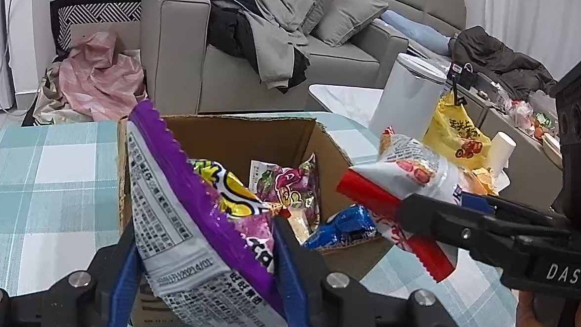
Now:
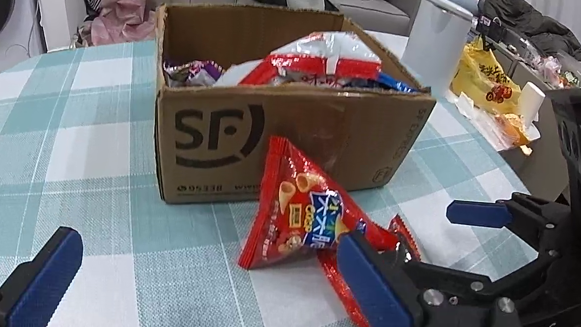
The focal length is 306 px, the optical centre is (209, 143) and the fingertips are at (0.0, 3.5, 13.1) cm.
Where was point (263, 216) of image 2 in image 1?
out of view
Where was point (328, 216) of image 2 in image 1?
out of view
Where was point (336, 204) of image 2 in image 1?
out of view
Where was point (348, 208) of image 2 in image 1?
out of view
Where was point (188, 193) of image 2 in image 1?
[155, 323]
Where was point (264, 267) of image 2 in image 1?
out of view
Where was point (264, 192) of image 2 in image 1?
out of view
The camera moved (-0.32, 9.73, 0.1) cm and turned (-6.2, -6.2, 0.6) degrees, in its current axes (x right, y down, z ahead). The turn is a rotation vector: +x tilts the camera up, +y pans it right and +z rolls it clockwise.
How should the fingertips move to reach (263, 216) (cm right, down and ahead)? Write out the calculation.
Match in image 1: out of view, so can't triangulate
Depth ≈ 22.7 cm
Right of the camera ≈ 4.2 cm
Down from the camera ≈ 5.6 cm
From the fingertips = (right, down, depth) - fingertips = (4.2, 5.6, 22.7) - (0.0, 3.5, 13.1) = (4.2, 2.1, 9.6) cm
Is that point where the fingertips would close? no
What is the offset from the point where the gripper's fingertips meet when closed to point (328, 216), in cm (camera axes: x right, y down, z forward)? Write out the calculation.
Match in image 1: out of view, so can't triangulate
Depth ≈ 20.1 cm
Right of the camera ≈ 8.5 cm
Down from the camera ≈ 5.1 cm
From the fingertips = (right, down, depth) - fingertips = (8.5, 5.1, 20.1) - (0.0, 3.5, 13.1) = (8.5, 1.6, 7.0) cm
Is that point where the fingertips would close? no
